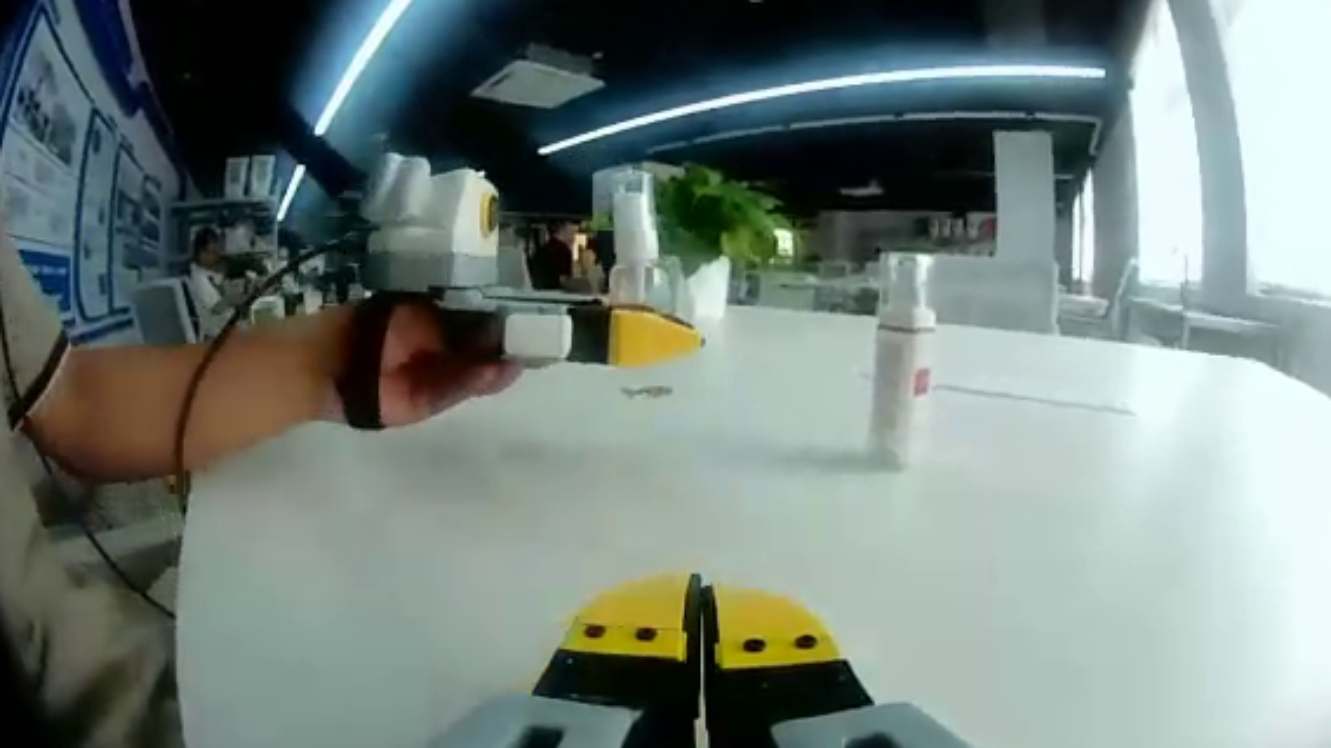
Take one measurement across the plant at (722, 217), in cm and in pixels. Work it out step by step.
Real span ≈ 15.8 cm
Opposite edges: (718, 172), (726, 254)
Span in pixels = √((726 − 718)² + (254 − 172)²) = 82 px
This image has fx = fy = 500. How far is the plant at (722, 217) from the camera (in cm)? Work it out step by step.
Depth = focal length × real span / span in pixels = 500 × 15.8 / 82 = 96.3 cm
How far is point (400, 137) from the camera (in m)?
4.168
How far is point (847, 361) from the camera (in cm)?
59.4
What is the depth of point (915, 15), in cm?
258.5
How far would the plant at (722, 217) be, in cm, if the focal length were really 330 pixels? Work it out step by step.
Depth = focal length × real span / span in pixels = 330 × 15.8 / 82 = 63.6 cm
